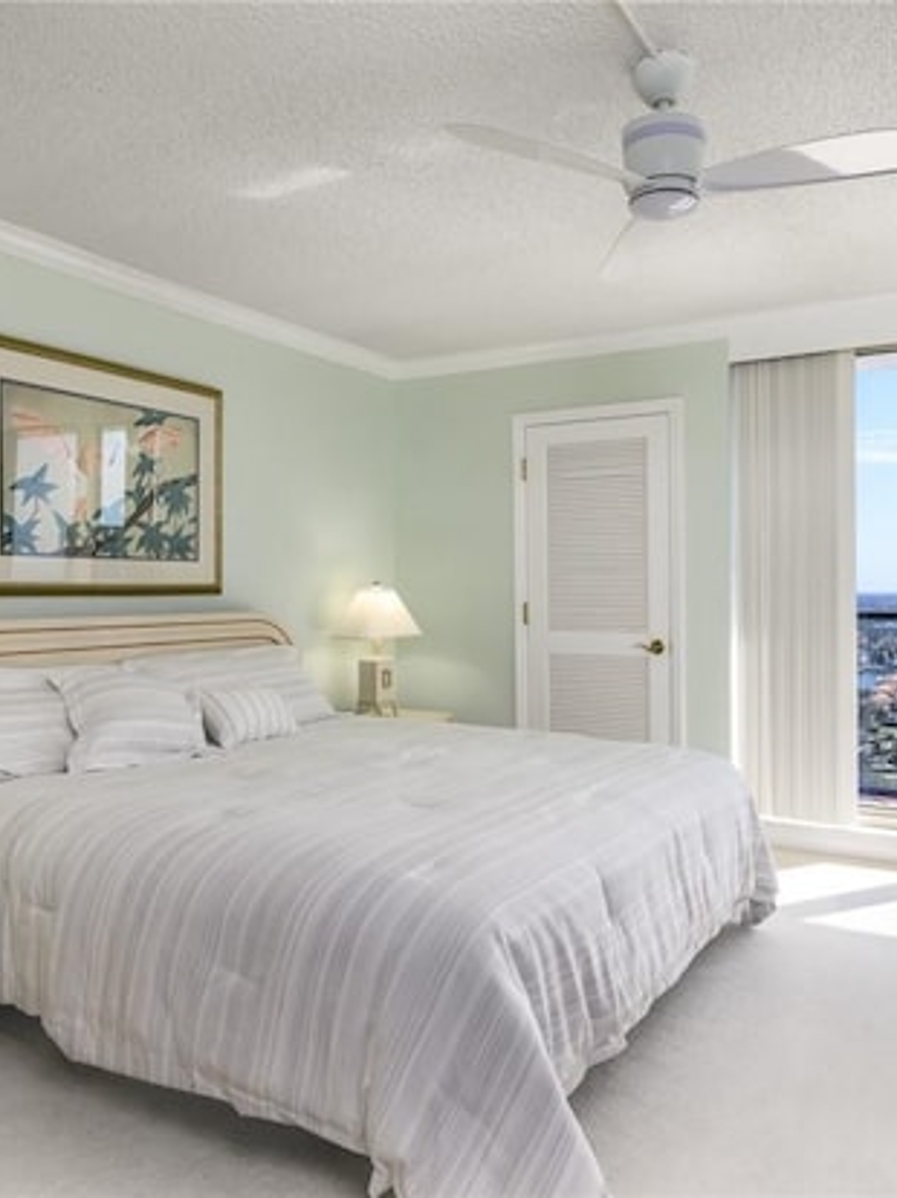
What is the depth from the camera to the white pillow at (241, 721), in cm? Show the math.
Edges: (202, 718), (296, 719)
True size parallel to the image plane ≈ 35.9 cm
Apparent size = √((296 - 202)² + (719 - 718)²) = 94 px
Focal length ≈ 970 px
Depth = focal length · true size / apparent size = 970 · 35.9 / 94 = 370.5 cm
